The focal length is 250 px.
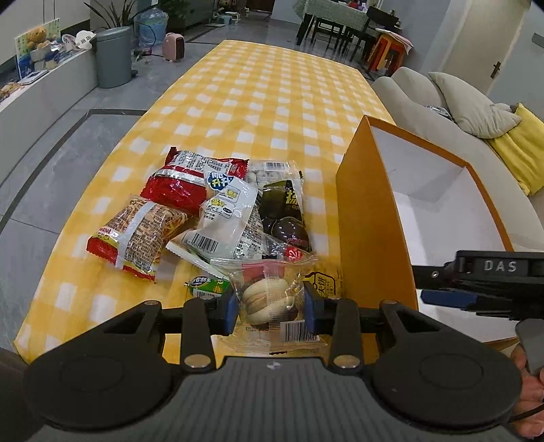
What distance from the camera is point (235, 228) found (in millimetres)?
243

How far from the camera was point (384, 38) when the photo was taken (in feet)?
6.600

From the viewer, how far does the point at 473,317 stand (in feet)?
0.870

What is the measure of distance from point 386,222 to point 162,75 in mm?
1781

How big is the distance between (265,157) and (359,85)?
605 millimetres

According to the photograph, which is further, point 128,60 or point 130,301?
point 128,60

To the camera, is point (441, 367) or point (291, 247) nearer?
point (441, 367)

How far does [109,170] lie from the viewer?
0.990 ft

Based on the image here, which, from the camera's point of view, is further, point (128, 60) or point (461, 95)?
point (128, 60)

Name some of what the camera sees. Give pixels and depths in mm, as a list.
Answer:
- yellow checked table (265, 88): 543 mm
- grey sofa (425, 102): 890 mm
- orange box (369, 218): 245 mm
- grey bin (114, 56): 1052 mm

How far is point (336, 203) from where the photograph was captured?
1.161 ft

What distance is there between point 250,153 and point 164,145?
138 mm

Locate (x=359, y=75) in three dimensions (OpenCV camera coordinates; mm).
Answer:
(344, -603, 845)

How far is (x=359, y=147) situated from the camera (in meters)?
0.304

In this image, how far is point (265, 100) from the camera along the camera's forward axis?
50.5 cm

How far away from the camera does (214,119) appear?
1.376 feet

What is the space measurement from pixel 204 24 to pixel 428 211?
4000 millimetres

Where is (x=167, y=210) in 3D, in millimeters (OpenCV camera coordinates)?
(-109, -15, 245)
